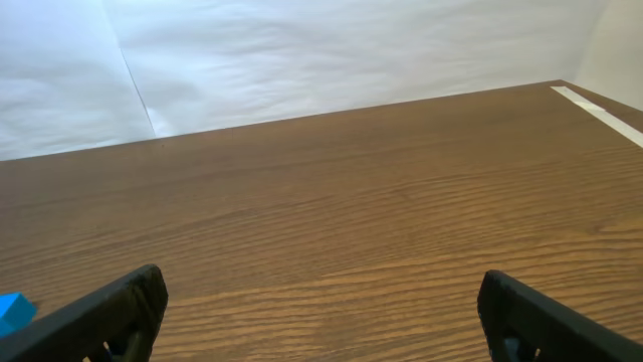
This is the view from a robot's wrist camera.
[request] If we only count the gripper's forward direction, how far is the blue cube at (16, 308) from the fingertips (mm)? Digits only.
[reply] 92
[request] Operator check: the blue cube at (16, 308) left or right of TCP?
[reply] left
